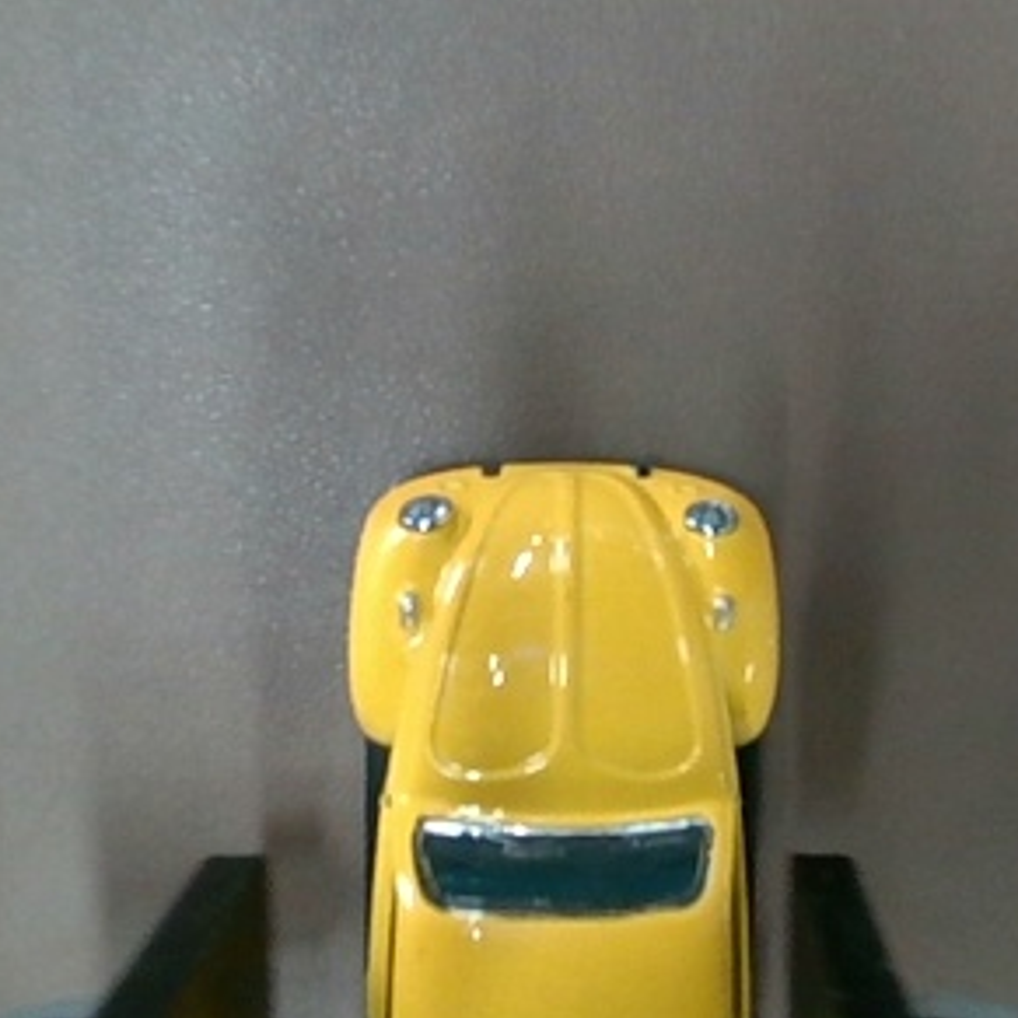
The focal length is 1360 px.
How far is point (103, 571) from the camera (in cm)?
16.0
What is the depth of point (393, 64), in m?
0.16
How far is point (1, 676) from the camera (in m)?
0.16
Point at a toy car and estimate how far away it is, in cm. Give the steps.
Location: (550, 893)
Edge pixels: (376, 846), (743, 846)
Apparent size = 743 - 376 = 367 px
Physical size ~ 3.7 cm
Distance from the camera = focal length * physical size / apparent size = 1360 * 3.7 / 367 = 13.7 cm
